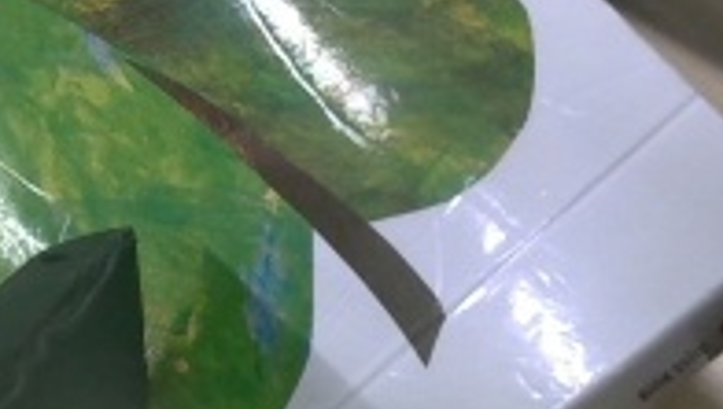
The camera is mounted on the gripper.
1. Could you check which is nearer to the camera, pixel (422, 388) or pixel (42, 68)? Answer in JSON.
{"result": "pixel (422, 388)"}
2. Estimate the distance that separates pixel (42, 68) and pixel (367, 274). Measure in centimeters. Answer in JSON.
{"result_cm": 6}
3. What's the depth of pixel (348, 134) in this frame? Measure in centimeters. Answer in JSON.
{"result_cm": 9}
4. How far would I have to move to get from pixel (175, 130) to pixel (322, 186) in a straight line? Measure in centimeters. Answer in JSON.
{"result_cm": 2}
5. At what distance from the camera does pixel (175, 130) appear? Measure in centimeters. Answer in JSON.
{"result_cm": 10}
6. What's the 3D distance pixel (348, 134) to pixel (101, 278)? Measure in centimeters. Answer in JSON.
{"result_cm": 3}
